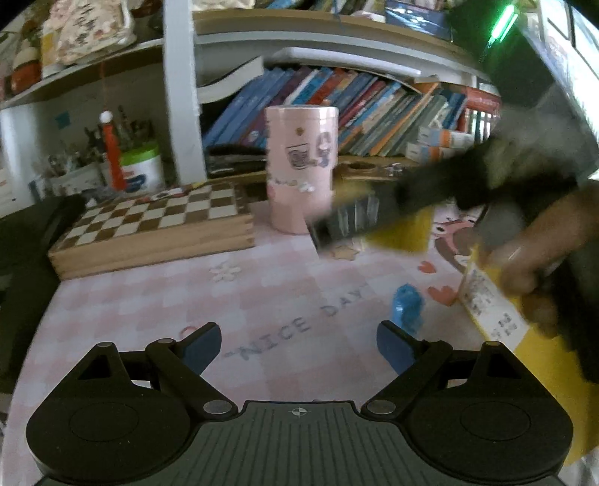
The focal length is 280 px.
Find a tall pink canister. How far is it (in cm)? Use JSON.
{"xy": [302, 132], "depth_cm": 29.4}
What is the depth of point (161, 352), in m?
0.084
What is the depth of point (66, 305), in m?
0.241
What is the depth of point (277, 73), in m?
0.429
